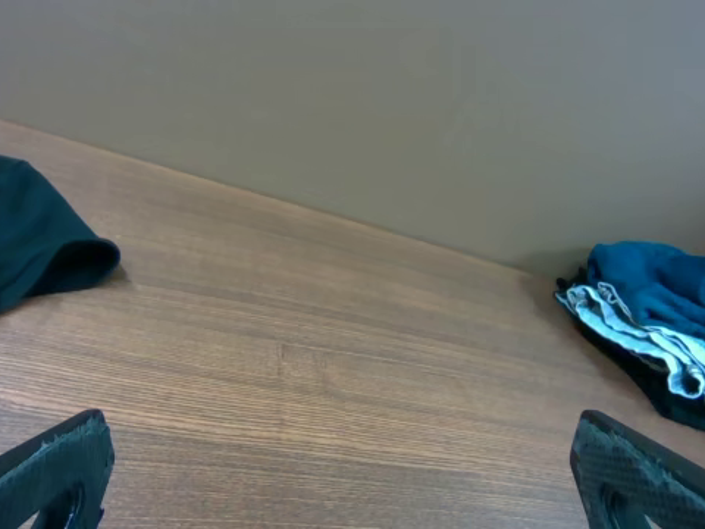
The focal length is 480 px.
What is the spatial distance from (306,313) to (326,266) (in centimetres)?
9.8

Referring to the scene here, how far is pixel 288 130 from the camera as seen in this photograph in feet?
1.862

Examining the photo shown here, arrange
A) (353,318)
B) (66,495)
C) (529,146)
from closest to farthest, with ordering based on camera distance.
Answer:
(66,495), (353,318), (529,146)

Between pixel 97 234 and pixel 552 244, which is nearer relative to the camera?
pixel 97 234

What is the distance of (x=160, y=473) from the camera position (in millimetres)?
254

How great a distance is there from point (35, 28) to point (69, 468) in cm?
54.7

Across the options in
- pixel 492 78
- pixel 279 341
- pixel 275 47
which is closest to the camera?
pixel 279 341

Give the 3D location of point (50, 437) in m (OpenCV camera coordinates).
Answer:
(-0.050, 0.029, 0.078)

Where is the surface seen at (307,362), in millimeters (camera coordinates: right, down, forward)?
(-36, 77, 377)

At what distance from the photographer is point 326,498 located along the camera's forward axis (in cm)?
28.2

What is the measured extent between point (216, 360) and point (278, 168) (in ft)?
1.036

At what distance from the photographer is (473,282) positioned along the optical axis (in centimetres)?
62.8

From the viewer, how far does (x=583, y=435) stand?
0.092 metres

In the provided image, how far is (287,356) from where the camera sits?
1.221 ft

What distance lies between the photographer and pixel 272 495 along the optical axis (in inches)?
10.63

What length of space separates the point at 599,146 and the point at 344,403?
0.511m

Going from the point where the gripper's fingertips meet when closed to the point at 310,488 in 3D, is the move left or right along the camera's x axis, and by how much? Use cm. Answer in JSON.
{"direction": "left", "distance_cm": 2.3}

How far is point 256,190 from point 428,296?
0.829 feet

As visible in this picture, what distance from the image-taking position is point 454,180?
63.7cm

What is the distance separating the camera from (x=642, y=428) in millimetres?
488

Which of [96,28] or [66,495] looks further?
[96,28]

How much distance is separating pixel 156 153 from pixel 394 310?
335 millimetres

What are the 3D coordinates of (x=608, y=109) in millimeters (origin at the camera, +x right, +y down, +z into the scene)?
(326, -197, 607)

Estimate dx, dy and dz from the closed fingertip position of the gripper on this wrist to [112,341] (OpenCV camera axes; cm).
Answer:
(-16.0, 1.8, 22.2)

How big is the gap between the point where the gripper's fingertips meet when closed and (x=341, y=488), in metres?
0.222

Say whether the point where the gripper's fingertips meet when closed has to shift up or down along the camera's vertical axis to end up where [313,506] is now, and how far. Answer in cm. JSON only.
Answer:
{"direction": "down", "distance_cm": 10.6}

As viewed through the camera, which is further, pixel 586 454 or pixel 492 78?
pixel 492 78
